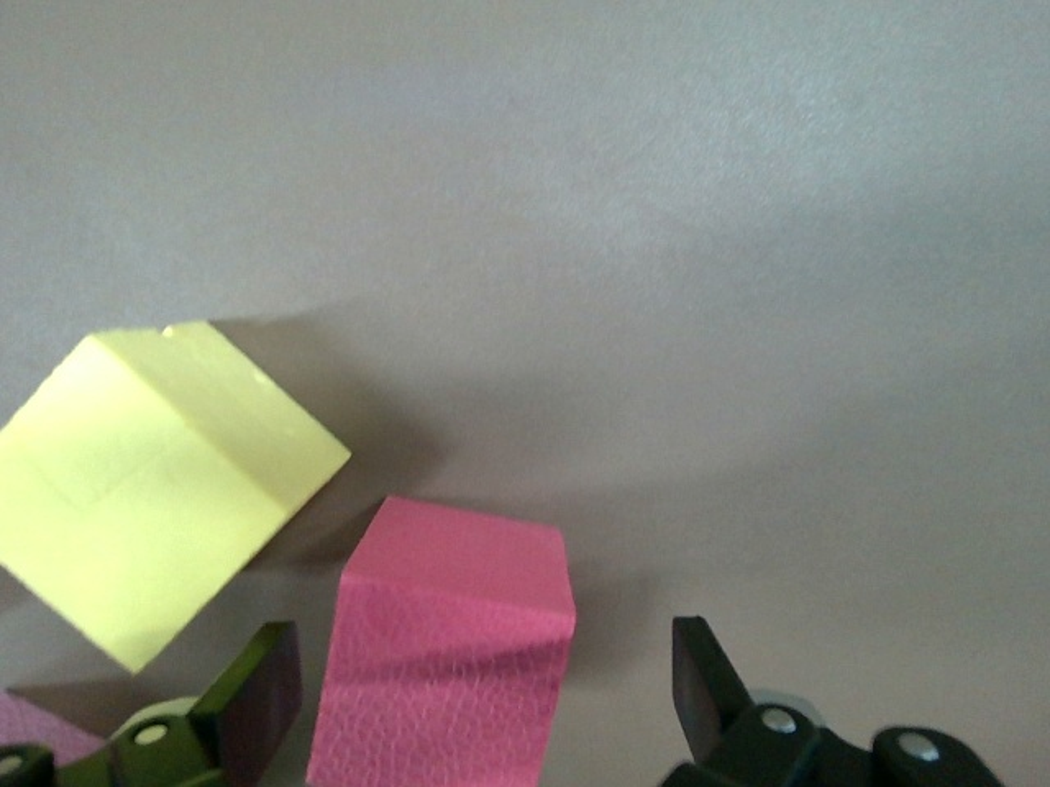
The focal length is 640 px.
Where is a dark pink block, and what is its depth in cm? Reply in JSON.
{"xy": [453, 627], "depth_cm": 15.7}
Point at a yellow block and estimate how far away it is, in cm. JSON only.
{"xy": [158, 458], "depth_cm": 14.8}
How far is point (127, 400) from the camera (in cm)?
14.6
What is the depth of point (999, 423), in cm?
20.8
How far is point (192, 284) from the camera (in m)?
0.200
